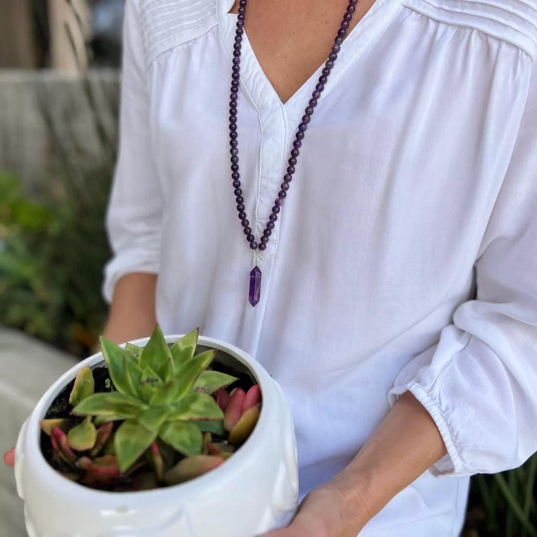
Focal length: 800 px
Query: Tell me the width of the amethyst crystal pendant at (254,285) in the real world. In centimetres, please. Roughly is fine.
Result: 1 centimetre
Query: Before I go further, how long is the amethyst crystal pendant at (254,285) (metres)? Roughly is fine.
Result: 0.04 metres
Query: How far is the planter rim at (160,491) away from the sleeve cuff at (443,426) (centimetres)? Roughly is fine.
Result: 29 centimetres
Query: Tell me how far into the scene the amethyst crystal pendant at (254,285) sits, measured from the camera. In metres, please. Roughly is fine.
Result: 0.80 metres
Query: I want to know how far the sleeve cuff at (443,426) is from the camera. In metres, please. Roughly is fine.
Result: 0.74 metres
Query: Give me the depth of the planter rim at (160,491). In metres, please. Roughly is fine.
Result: 0.57 metres
